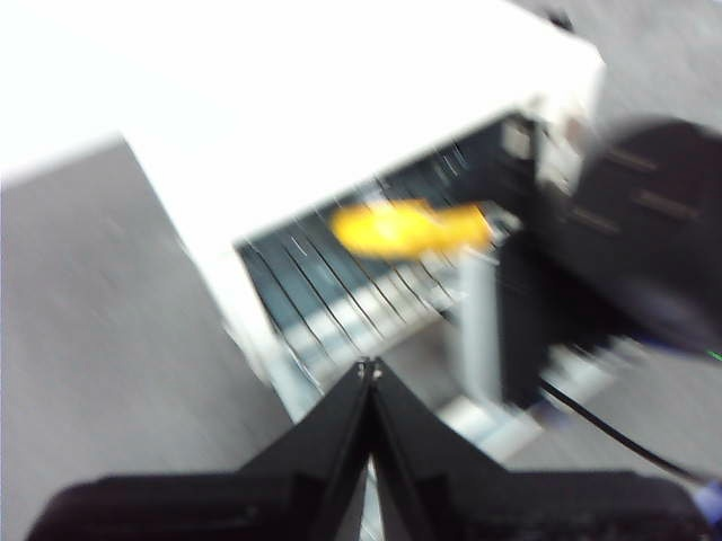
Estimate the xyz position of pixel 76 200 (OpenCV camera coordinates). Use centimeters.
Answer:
(-38.0, -9.2, 66.8)

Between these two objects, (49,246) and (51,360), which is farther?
(49,246)

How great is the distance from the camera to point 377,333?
49.7cm

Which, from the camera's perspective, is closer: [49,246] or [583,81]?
[583,81]

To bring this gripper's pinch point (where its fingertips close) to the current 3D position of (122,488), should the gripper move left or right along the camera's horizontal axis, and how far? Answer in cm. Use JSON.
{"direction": "left", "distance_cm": 2.7}

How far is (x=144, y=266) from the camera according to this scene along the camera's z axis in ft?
1.924

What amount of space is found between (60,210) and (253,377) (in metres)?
0.380

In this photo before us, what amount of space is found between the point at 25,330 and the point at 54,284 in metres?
0.062

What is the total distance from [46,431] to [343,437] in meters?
0.490

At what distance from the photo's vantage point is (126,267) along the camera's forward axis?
0.587 metres

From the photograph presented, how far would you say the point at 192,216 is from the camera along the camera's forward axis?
32.9 cm

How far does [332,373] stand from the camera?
0.479m

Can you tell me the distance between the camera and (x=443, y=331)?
19.64 inches

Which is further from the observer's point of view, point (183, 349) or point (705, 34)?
point (705, 34)

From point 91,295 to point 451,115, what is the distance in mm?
437

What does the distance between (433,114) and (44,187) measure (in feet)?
1.899

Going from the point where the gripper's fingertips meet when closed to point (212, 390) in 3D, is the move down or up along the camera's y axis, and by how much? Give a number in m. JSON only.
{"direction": "down", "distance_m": 0.082}

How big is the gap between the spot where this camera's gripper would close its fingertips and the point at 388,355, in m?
0.369

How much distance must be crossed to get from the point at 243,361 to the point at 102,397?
133 mm

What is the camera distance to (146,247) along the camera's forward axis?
0.606m

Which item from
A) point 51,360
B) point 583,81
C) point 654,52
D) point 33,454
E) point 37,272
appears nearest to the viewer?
point 583,81

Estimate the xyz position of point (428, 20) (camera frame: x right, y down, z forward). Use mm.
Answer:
(51, -218, 448)

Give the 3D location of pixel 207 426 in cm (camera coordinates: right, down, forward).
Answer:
(-14.4, 13.9, 45.8)

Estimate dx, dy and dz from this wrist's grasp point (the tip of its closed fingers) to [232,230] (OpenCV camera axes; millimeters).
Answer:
(-89, -56, 206)

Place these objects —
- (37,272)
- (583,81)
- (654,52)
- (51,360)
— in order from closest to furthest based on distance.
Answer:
(583,81) → (51,360) → (37,272) → (654,52)

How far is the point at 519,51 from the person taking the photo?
40.9 cm

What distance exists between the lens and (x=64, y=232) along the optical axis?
2.080 feet
